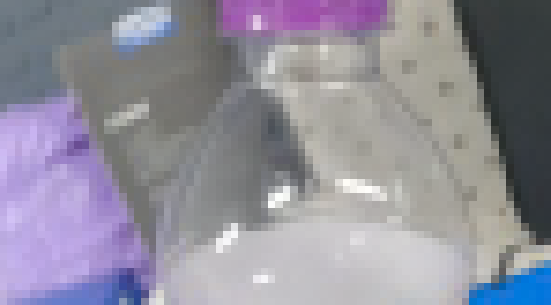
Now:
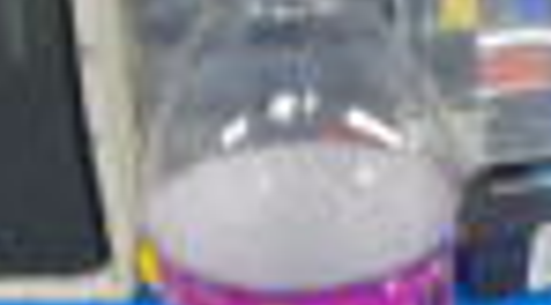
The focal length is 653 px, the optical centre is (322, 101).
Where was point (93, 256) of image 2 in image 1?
out of view
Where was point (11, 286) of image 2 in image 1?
out of view
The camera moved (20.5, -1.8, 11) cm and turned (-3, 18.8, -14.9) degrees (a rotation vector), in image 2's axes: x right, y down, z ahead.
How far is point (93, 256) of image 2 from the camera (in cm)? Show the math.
Same point in image 1: out of view, so can't triangulate
Depth: about 37.7 cm
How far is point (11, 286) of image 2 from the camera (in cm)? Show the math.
Same point in image 1: out of view, so can't triangulate
Depth: about 37.7 cm
